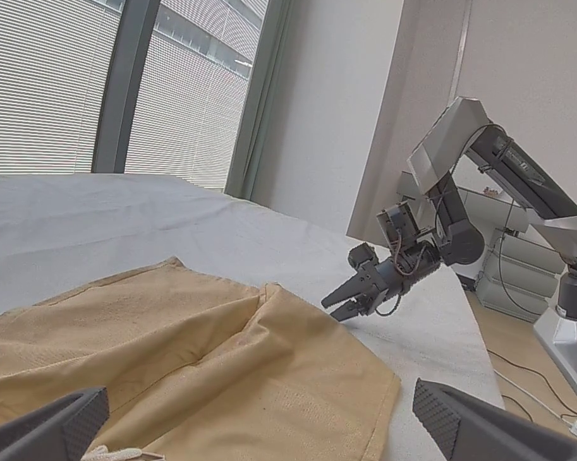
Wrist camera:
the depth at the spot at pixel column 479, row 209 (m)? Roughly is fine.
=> 2.4 meters
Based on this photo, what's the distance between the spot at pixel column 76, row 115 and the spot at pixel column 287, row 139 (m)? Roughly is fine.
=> 1.4 meters
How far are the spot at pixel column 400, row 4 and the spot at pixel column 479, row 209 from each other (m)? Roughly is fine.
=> 1.6 meters
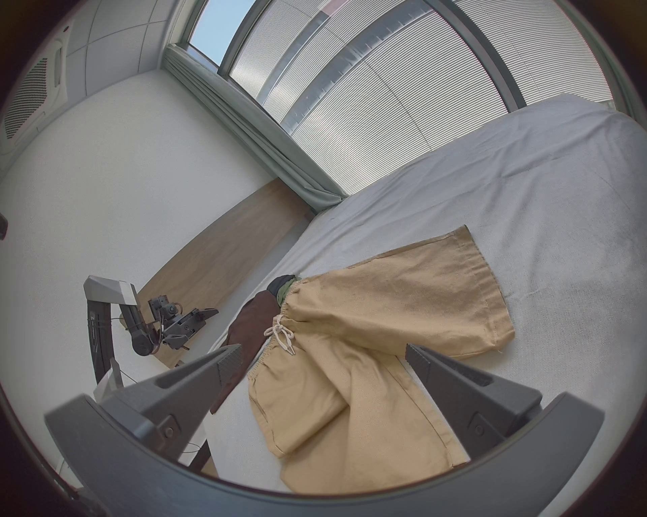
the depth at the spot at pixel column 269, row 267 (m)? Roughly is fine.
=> 1.1 meters
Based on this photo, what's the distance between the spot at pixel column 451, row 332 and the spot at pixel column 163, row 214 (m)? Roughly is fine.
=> 1.3 meters
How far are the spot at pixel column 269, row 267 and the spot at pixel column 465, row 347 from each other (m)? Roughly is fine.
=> 1.1 meters
